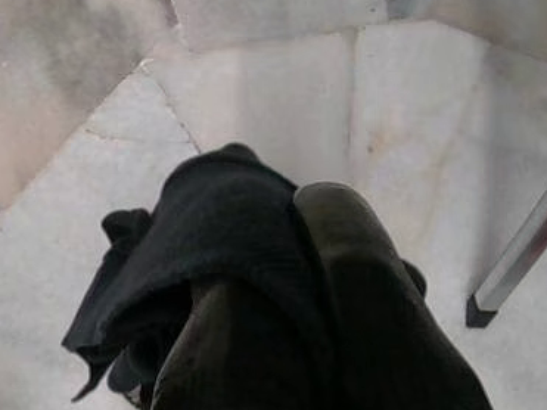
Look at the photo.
[request] Please determine how far apart the surface at column 146, row 129 and the surface at column 185, row 103 are. (Unit: inches)
[reply] 2.0 inches
[request] Please report the distance between the lens and the surface at column 185, row 103. (Unit: inches)
[reply] 25.8 inches
[request] How far is the surface at column 22, row 255 from the surface at column 499, row 139 (inches)?
[reply] 21.0 inches
[request] Could you estimate how far the surface at column 146, row 129 is from the camera (inches)?
[reply] 25.5 inches
